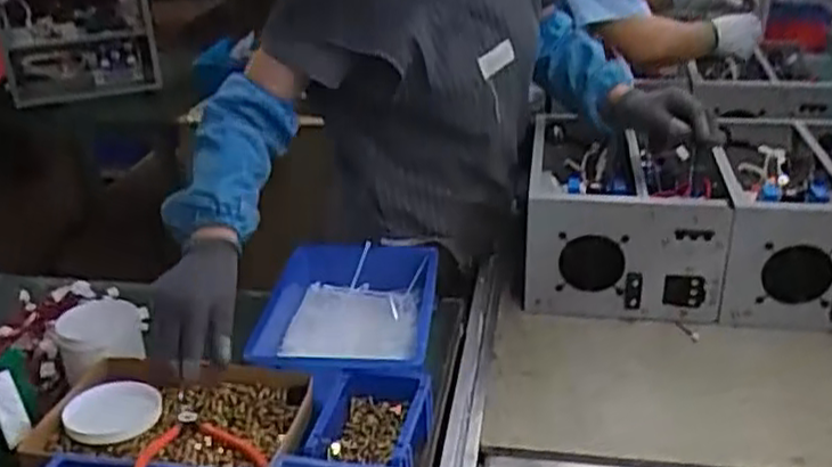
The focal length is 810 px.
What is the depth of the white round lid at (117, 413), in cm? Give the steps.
Endpoints: (62, 423), (162, 403)
Physical size ≈ 11.2 cm
Apparent size = √((162 − 62)² + (423 − 403)²) = 102 px
Depth = focal length × physical size ÷ apparent size = 810 × 11.2 ÷ 102 = 88.9 cm
